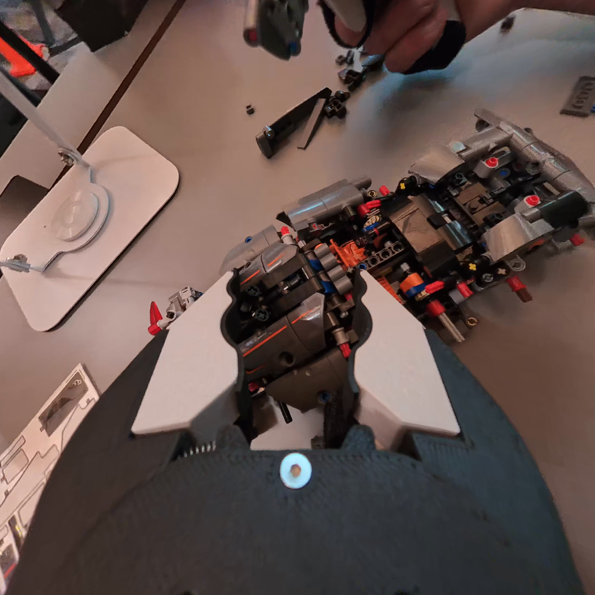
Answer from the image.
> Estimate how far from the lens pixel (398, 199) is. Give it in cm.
14.9 cm
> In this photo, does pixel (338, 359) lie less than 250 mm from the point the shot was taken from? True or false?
true
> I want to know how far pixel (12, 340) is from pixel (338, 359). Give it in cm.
35.6 cm
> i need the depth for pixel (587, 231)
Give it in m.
0.133 m
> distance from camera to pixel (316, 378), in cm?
12.9 cm
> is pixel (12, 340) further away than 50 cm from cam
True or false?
false
